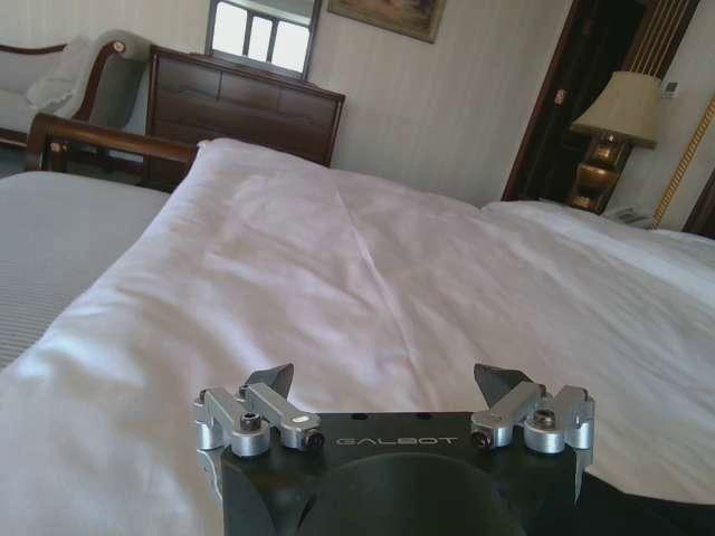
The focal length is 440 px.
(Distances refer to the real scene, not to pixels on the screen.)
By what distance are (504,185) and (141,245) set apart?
3.61 meters

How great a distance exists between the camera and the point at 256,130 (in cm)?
276.7

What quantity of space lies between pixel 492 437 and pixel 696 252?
1.35m

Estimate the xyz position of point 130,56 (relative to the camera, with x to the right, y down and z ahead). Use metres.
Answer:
(-1.231, -1.161, 2.328)

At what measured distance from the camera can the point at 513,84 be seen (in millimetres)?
3429

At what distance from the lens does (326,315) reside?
0.44 metres

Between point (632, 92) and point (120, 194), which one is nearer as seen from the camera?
point (120, 194)

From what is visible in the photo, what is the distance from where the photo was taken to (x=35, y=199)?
1016 mm

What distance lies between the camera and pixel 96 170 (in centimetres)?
293.9

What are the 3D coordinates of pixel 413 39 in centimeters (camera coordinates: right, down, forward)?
(38.6, -170.1, 318.1)

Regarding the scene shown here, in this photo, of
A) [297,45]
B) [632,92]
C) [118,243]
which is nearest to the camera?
[118,243]

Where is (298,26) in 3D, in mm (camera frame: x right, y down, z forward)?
(-424, -1696, 2996)

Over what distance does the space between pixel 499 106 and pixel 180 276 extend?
139.77 inches

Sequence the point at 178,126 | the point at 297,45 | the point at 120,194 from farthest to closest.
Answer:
the point at 297,45, the point at 178,126, the point at 120,194

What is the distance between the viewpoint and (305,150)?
9.430ft

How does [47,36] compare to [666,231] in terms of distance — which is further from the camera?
[47,36]

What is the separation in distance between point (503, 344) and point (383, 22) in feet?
10.49

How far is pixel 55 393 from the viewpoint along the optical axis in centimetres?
26.6

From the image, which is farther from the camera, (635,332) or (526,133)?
(526,133)

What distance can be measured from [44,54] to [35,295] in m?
2.89

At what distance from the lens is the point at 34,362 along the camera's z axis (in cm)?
30.8

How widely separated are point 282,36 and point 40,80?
1.49 meters

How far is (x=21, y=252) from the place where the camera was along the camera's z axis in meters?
0.77
